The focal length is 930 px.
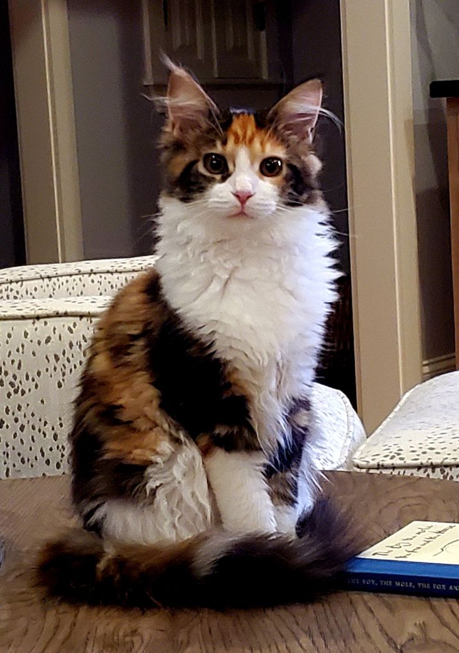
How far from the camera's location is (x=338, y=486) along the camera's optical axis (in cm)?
121

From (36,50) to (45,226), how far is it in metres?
0.65

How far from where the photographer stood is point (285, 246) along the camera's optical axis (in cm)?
101

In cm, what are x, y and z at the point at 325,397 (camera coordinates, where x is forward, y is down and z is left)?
(178, 14, -18)

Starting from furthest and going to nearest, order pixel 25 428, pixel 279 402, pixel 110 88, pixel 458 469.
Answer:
pixel 110 88 > pixel 25 428 > pixel 458 469 > pixel 279 402

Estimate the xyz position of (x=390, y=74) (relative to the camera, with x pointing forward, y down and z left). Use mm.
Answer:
(2596, -701, -449)

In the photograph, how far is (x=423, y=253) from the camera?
273cm

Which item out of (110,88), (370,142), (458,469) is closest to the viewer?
(458,469)

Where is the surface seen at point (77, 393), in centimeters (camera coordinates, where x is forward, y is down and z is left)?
(115, 8, 19)

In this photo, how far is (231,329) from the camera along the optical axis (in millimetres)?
944

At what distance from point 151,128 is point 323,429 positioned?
2.39 meters

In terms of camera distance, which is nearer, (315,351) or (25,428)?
(315,351)

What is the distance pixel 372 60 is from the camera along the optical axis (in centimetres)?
261

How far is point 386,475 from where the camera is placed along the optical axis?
4.06 ft

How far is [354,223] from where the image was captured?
271cm

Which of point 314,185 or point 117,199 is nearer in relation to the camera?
point 314,185

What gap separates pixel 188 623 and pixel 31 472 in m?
0.86

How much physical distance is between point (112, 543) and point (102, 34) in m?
3.00

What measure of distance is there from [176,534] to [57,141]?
9.02ft

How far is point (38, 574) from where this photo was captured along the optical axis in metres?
0.87

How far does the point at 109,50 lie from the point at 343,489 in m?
2.76

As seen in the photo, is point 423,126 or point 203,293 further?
point 423,126

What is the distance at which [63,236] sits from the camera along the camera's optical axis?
3551mm
